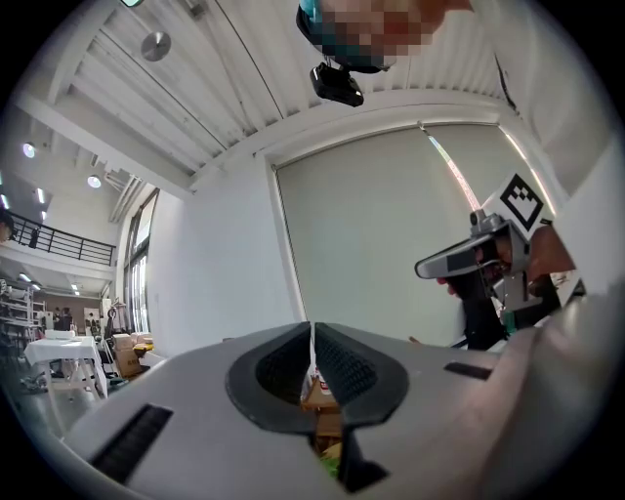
measured depth of the point at x=328, y=138:
52.9 in
the point at x=191, y=250 range from camera:
53.7 in
sensor-to-point at x=297, y=148 distance:
55.0 in
the point at x=277, y=270 camera range:
40.4 in
depth reading for the point at x=202, y=343:
43.7 in
the point at x=232, y=121 distance from viewpoint:
44.4 in
depth at the point at x=332, y=287:
44.3 in
